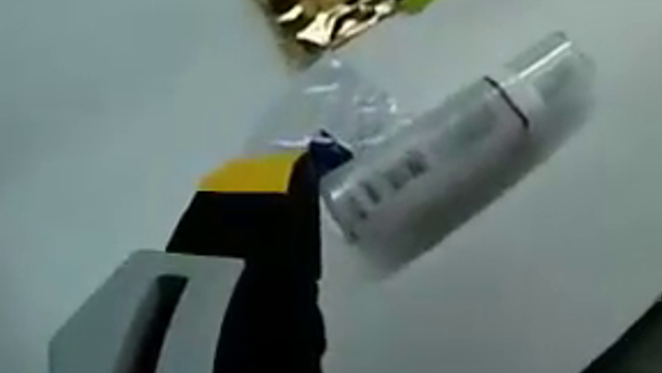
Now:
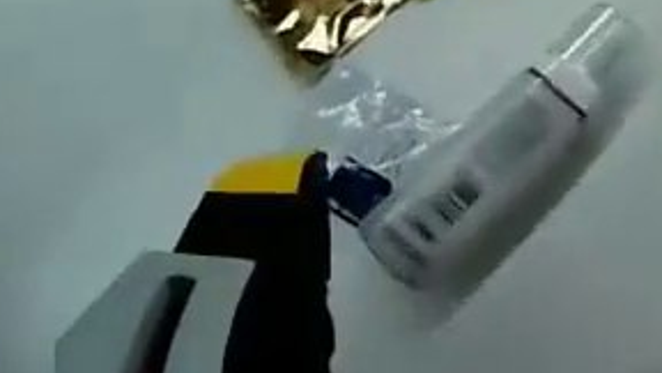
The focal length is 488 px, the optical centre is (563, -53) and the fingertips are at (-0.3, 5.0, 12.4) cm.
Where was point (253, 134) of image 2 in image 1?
[245, 106]
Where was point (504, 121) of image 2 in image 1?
[461, 120]
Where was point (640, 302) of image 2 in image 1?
[564, 295]
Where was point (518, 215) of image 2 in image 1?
[464, 197]
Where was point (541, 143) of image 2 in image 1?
[487, 139]
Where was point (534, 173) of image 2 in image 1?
[479, 163]
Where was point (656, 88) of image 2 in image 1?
[603, 113]
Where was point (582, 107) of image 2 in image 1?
[527, 116]
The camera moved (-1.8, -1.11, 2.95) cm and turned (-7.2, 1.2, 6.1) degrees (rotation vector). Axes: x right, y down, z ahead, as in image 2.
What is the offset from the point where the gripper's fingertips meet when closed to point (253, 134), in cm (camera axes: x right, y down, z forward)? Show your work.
Same point in image 1: (245, 106)
Lens distortion: significant, but it mostly cancels in the depth
With the camera's turn undone = (245, 106) rotated by (7.2, -1.2, -6.1) degrees = (257, 74)
Disparity in y = 74 − 134 = -60 px
Pixels from centre = 74 − (-53) = 127 px
Depth = (focal length × move down − pixels from centre × move ahead) / disparity = (488 × (-1.11) − 127 × 2.95) / (-60) = (-541.68 − 374.65) / (-60) = -916.33 / (-60) = 15.3 cm
Right of the camera ≈ -12.2 cm
Down from the camera ≈ 7.3 cm
From the fingertips = (right, down, depth) − fingertips = (-12.2, 7.3, 15.3) − (-0.3, 5.0, 12.4) = (-11.9, 2.3, 2.9) cm
Between the fingers? no
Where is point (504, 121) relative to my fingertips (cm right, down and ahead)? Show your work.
Same point in image 1: (461, 120)
Lens distortion: small
With the camera's turn undone = (461, 120) rotated by (7.2, -1.2, -6.1) degrees = (469, 64)
Disparity in y = 64 − 121 = -57 px
Pixels from centre = 64 − (-53) = 117 px
Depth = (focal length × move down − pixels from centre × move ahead) / disparity = (488 × (-1.11) − 117 × 2.95) / (-57) = (-541.68 − 345.15) / (-57) = -886.83 / (-57) = 15.6 cm
Right of the camera ≈ -2.0 cm
Down from the camera ≈ 5.8 cm
From the fingertips = (right, down, depth) − fingertips = (-2.0, 5.8, 15.6) − (-0.3, 5.0, 12.4) = (-1.7, 0.8, 3.2) cm
Between the fingers? no
